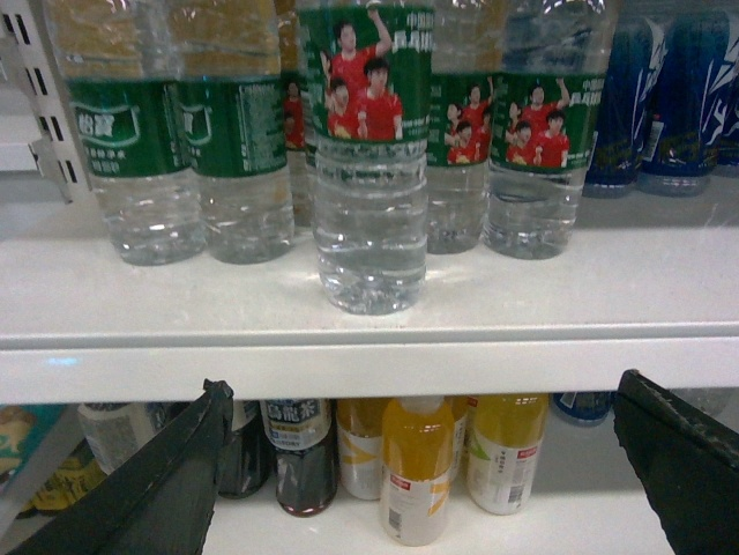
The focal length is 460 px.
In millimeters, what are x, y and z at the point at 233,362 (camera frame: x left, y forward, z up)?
(77, 242, -38)

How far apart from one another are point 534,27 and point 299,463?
391 mm

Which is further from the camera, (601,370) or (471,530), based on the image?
(471,530)

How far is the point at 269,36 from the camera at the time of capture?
263mm

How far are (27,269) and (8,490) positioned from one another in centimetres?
24.5

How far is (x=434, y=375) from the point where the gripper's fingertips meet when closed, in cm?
15.1

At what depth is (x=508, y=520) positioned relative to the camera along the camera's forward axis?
18.50 inches

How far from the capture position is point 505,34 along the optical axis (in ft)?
0.889

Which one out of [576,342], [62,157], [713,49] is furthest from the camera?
[62,157]

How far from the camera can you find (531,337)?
0.832 feet

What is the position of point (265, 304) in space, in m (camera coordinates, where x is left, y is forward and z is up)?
(0.068, 0.271, -0.009)

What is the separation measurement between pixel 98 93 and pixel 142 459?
257 millimetres

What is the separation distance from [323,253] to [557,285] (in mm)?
148

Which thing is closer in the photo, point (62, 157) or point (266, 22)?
point (266, 22)

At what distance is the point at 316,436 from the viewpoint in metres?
0.426

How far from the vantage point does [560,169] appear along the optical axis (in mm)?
287

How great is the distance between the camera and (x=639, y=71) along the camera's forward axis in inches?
15.26

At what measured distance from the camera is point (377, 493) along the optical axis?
47.6 cm

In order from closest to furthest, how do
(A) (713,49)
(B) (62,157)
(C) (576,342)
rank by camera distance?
(C) (576,342)
(A) (713,49)
(B) (62,157)

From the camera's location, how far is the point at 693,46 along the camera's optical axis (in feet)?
1.280

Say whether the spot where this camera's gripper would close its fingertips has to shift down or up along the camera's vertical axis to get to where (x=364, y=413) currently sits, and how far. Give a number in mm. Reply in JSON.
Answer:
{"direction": "down", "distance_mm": 91}

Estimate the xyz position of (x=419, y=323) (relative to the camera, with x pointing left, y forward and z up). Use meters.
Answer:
(-0.021, 0.254, -0.018)

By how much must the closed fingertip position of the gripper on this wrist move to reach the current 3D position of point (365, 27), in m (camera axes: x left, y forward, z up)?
(0.016, 0.084, 0.129)

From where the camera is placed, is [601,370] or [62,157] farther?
[62,157]

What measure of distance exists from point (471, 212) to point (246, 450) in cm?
32.5

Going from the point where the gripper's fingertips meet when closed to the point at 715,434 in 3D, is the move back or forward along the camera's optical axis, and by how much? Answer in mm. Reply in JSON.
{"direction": "back", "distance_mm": 24}

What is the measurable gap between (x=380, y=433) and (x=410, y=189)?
27.8 centimetres
